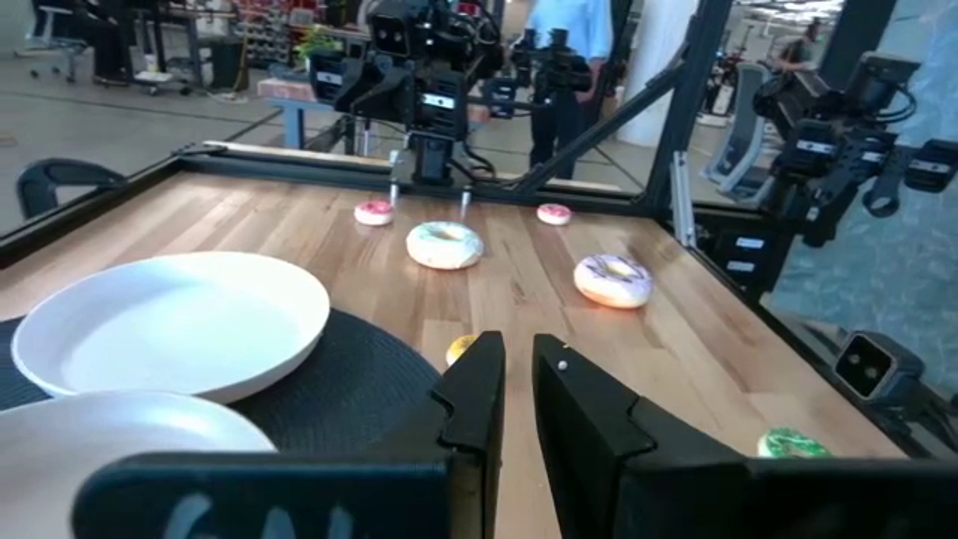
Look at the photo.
- the pale glazed donut at [614, 282] breadth: 0.081 metres
- est. distance the small donut at [374, 211] to the pale glazed donut at [614, 282]: 0.311 metres
